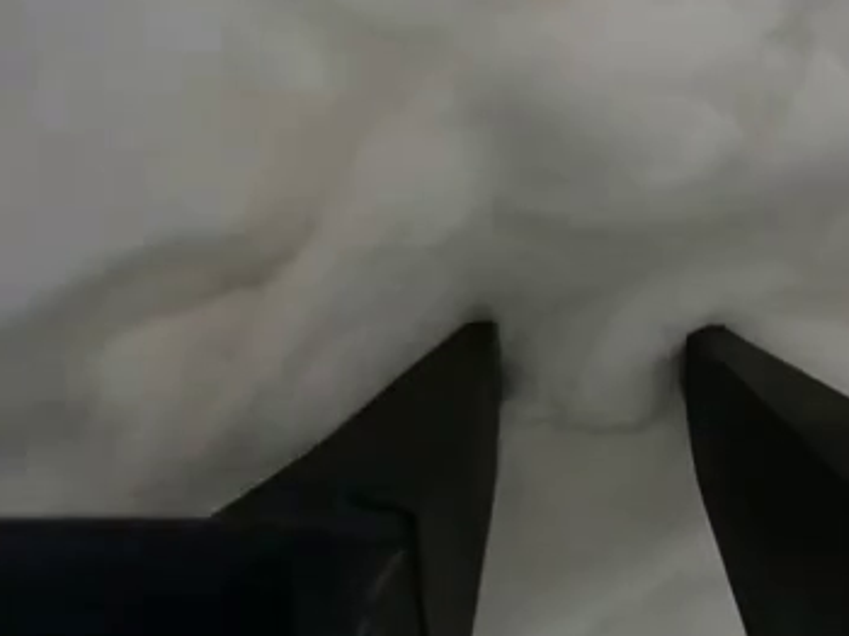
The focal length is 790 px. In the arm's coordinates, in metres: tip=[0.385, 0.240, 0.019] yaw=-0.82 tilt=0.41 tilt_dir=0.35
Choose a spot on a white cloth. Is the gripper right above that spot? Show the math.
White cloth: at (590, 304)
Spot straight below the gripper: (605, 358)
Error right in the picture ≈ -0.002 m
Error up in the picture ≈ 0.008 m
Picture right, in the arm's axes = (cos(yaw), sin(yaw)) = (cos(-0.82), sin(-0.82)) = (0.682, -0.731)
Picture up, in the arm's axes = (-sin(yaw), cos(yaw)) = (0.731, 0.682)
Move = error right × picture right + error up × picture up = -0.002 × (0.682, -0.731) + 0.008 × (0.731, 0.682) = (0.004, 0.007) m
Goal = tip + move = (0.385, 0.240) + (0.004, 0.007) = (0.389, 0.247) m
Distance to move = √(0.004² + 0.007²) = 0.008 m
Lined up (within 0.02 m)? 0.008 < 0.02, so yes
